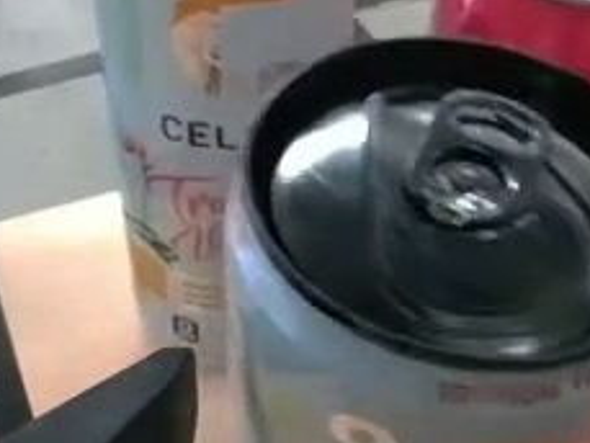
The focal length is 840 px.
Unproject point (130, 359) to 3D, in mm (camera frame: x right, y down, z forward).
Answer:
(-50, 42, 260)

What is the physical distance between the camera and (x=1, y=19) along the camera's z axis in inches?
79.55

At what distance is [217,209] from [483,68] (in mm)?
103

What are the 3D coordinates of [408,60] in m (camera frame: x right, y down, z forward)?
(0.015, -0.021, 0.109)

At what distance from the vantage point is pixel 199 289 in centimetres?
22.5

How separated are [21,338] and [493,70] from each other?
0.645 ft

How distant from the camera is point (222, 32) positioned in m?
0.162

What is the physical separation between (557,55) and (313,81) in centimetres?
11.1

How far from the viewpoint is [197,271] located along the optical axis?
8.64 inches

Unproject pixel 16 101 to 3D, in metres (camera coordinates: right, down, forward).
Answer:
(-0.587, -0.254, 1.828)

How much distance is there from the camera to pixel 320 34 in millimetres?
170

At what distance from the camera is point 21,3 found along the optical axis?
2.065 meters

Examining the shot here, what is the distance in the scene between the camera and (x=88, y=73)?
1.909 m

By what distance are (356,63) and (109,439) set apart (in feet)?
0.183

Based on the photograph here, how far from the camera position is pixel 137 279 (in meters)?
0.239

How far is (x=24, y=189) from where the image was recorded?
5.461 feet

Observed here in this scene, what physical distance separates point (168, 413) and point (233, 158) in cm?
10.1
